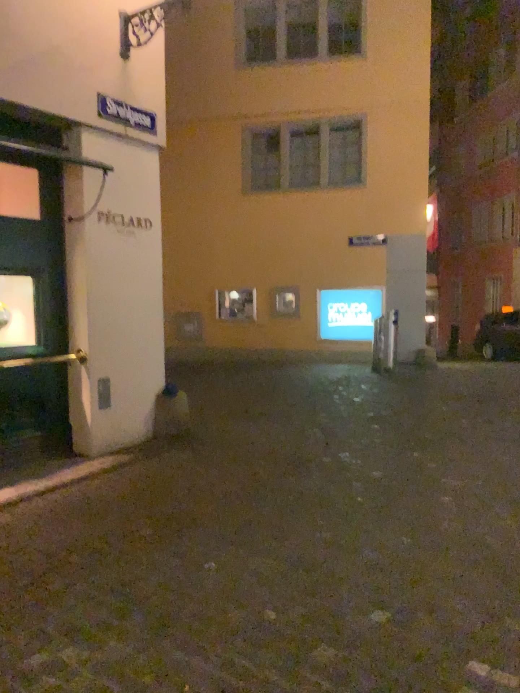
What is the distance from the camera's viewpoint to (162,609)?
2.75 meters

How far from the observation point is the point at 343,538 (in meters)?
3.46

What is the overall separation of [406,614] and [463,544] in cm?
86

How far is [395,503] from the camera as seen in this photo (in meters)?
4.01

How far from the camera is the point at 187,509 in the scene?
4.04 metres

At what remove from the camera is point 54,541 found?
140 inches

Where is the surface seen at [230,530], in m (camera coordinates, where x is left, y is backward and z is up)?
(0.18, -3.65, -1.21)

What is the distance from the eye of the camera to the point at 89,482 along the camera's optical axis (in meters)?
4.59

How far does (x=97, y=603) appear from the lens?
2.83 metres

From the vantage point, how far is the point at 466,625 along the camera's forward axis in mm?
2535

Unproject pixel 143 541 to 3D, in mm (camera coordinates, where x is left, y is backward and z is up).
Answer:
(703, -3523, -1234)

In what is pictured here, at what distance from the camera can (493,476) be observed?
449cm

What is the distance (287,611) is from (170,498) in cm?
176

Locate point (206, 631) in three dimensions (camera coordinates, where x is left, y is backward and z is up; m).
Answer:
(0.23, -2.55, -1.29)
